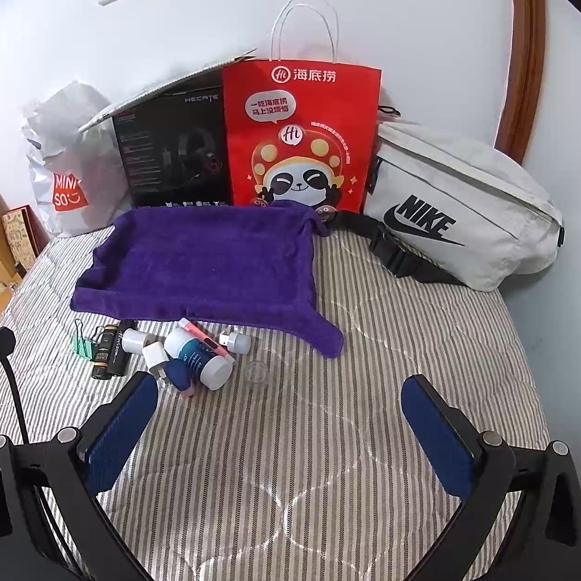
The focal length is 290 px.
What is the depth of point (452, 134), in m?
0.320
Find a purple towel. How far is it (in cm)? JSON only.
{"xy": [231, 265], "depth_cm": 41.3}
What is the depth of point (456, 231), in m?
0.353
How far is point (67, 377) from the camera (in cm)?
28.7
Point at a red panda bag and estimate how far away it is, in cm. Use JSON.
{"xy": [298, 120], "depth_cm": 37.5}
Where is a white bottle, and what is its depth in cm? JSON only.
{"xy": [208, 367], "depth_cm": 27.3}
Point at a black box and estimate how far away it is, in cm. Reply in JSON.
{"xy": [172, 141], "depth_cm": 41.4}
